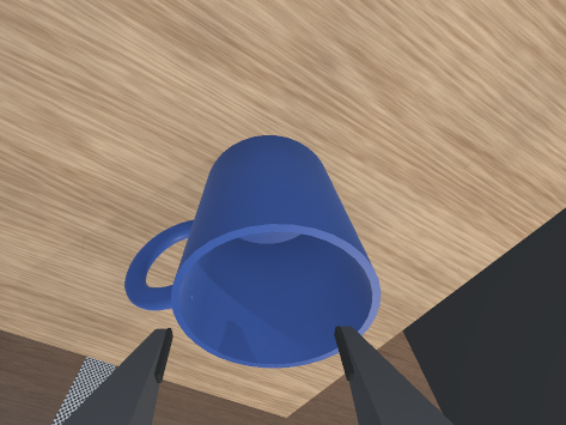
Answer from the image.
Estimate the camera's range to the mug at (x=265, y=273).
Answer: 17.9 centimetres
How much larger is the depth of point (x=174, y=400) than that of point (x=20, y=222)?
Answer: 151.1 centimetres
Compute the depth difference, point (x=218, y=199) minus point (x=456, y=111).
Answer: -5.3 centimetres
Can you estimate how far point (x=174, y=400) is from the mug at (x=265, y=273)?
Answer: 195.6 centimetres
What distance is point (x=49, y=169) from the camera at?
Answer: 16.5 centimetres
